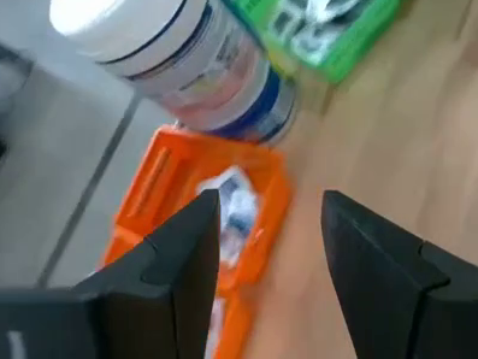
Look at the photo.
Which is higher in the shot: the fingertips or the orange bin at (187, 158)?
The orange bin at (187, 158)

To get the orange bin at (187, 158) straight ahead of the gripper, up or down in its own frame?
Down

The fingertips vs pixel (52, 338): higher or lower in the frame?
Higher

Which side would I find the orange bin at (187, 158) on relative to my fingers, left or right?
Left

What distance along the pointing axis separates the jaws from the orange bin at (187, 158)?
About 0.290 m

